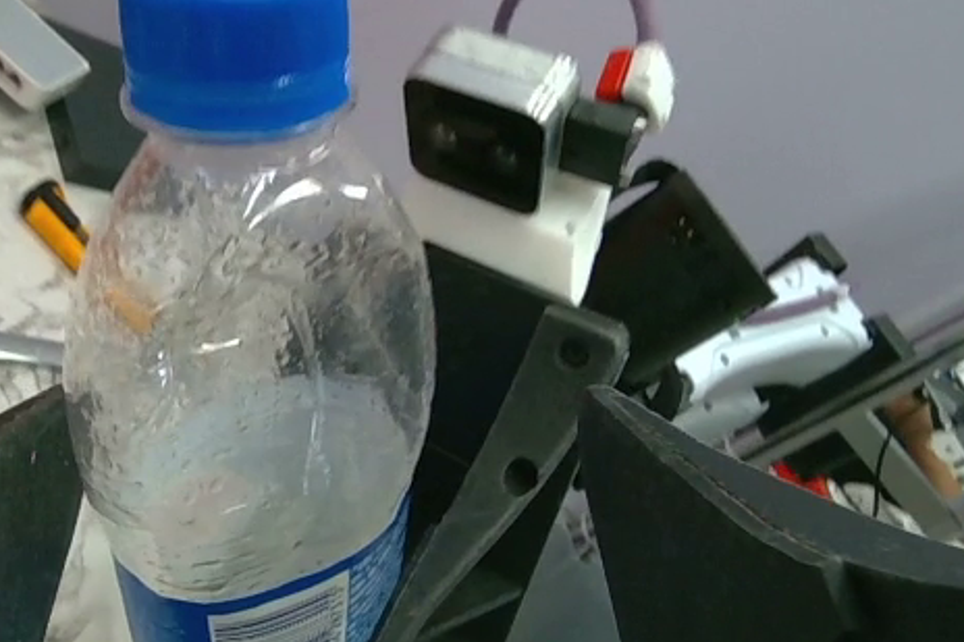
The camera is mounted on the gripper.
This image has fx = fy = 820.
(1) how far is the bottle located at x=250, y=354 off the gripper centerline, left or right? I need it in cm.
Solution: 1.0 to the left
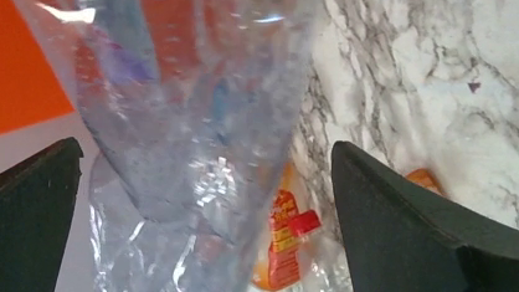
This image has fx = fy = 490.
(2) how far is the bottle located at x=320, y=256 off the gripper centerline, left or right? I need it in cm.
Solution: 9.7 to the right
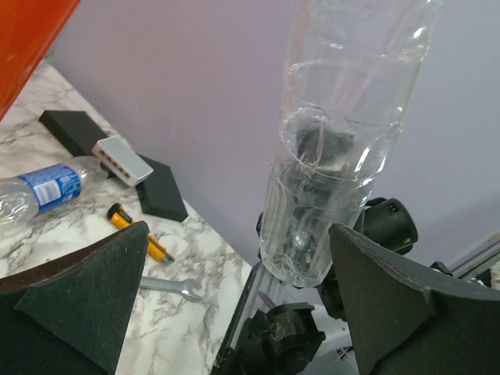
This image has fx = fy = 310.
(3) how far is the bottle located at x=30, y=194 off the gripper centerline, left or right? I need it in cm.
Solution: 27.1 to the left
